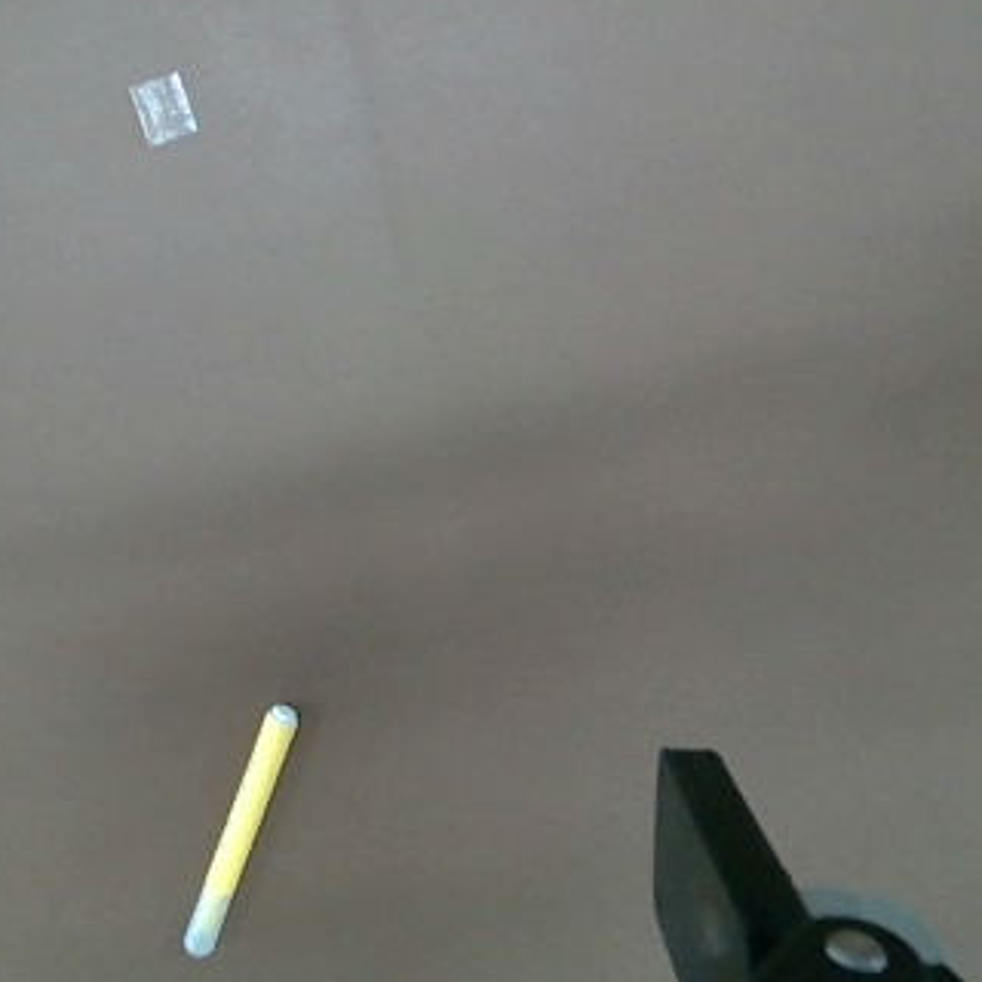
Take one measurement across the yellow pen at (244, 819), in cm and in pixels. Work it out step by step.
Physical span ≈ 13.6 cm
Opposite edges: (194, 957), (286, 706)
Span in the image = √((286 − 194)² + (957 − 706)²) = 267 px
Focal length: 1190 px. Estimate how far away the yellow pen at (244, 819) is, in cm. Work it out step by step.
Depth = focal length × physical span ÷ span in the image = 1190 × 13.6 ÷ 267 = 60.6 cm
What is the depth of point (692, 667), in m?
0.592
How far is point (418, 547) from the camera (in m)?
0.581
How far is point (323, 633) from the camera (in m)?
0.584
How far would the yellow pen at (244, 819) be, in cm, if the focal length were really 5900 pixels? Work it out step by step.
Depth = focal length × physical span ÷ span in the image = 5900 × 13.6 ÷ 267 = 300.5 cm
